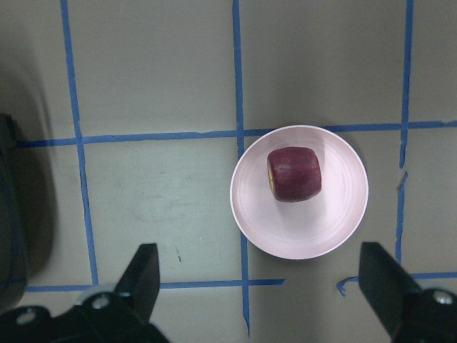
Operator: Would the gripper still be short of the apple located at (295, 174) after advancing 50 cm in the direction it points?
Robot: nope
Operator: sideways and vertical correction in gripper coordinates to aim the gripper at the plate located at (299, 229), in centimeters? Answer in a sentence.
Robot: The alignment correction needed for the plate located at (299, 229) in gripper coordinates is 8 cm to the right and 12 cm down.
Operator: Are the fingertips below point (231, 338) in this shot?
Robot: Nope.
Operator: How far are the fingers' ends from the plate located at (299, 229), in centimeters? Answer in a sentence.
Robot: The straight-line distance between the gripper tips and the plate located at (299, 229) is 35 cm.
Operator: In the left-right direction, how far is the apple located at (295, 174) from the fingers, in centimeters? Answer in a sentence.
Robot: Lining my fingers up with the apple located at (295, 174) takes a sideways move of 6 cm to the right.
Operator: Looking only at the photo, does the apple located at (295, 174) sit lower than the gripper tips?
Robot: Nope.
